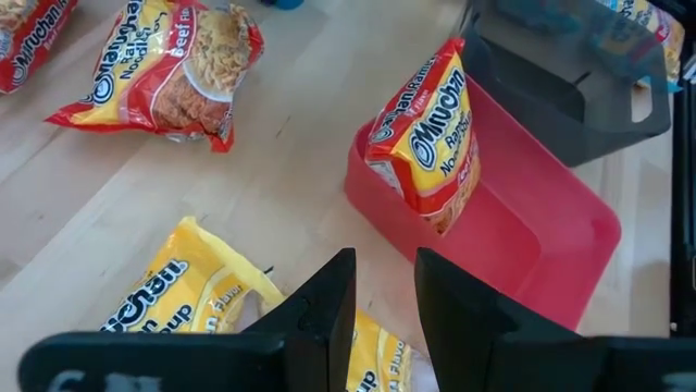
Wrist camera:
Operator: Is it a move to the right to line the TCP up with the red Maruchan packet near (33,17)? Reply YES or NO.
Robot: NO
Operator: Does the end effector need a leftward or rightward shift to align with the red tray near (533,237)?
Robot: right
